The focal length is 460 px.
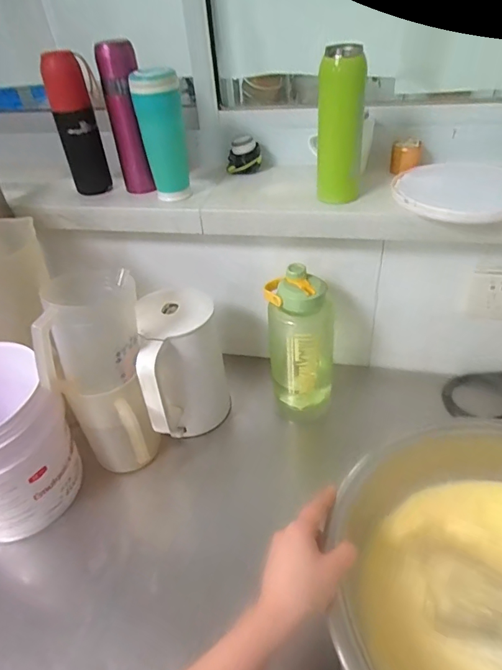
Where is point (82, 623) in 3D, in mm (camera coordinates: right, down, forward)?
(-219, 375, 593)

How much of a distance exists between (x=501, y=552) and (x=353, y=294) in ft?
1.523

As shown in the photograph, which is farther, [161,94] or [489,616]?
[161,94]

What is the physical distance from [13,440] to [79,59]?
0.617 metres

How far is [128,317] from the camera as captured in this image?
65.3cm

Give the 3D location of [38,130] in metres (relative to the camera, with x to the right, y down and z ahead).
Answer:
(-0.504, -0.485, 1.081)

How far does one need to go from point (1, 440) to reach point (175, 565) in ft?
0.972

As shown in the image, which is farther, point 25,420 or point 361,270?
point 361,270

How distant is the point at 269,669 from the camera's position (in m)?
0.601

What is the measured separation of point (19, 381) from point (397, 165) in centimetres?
73.2

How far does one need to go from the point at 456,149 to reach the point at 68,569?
2.973ft

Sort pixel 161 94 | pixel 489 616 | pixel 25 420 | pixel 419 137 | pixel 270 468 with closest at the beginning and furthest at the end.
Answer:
pixel 489 616 < pixel 25 420 < pixel 161 94 < pixel 419 137 < pixel 270 468

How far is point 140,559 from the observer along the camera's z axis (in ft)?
2.138

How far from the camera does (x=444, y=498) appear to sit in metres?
0.587

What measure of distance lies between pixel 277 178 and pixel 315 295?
27.1 centimetres

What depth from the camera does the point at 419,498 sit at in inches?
23.02

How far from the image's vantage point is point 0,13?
867 mm

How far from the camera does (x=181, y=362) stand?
740 mm

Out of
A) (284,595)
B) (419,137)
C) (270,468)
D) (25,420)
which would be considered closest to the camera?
(284,595)

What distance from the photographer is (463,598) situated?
1.715ft

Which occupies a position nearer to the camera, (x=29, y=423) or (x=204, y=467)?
(x=29, y=423)

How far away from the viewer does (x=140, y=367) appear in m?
0.669

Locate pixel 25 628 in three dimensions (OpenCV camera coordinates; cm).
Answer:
(-29.2, 38.0, 59.0)
